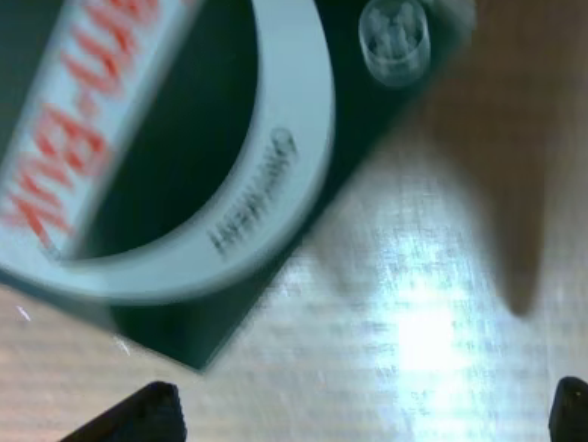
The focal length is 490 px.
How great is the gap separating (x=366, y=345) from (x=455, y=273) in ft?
0.09

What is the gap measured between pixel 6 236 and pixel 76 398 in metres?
0.07

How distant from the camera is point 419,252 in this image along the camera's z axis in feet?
0.31

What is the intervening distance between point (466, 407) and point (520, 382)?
1.5 centimetres

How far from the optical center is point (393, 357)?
108 millimetres

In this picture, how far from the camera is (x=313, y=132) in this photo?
0.06 metres

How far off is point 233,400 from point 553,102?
3.68 inches

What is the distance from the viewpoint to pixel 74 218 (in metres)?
0.07

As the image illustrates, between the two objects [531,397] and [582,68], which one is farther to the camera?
[531,397]

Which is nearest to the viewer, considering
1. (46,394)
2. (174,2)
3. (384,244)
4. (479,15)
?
(174,2)

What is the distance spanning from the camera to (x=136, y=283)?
0.07 m

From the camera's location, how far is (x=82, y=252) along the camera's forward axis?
0.07 m

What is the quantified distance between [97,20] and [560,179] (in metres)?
0.08

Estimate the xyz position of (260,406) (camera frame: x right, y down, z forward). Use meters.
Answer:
(-0.008, 0.044, 0.118)

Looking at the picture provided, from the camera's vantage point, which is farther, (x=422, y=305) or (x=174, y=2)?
(x=422, y=305)

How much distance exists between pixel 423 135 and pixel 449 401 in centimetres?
6.7

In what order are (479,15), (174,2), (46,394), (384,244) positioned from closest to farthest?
(174,2)
(479,15)
(384,244)
(46,394)

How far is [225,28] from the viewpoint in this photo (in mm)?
54

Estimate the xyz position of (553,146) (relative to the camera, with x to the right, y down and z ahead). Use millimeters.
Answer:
(46, -13, 83)

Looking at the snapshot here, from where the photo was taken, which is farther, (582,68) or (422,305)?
(422,305)

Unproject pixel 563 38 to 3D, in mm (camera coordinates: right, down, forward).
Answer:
(43, -29, 74)

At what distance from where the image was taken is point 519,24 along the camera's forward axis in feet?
0.24

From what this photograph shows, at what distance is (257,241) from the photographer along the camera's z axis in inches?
2.59
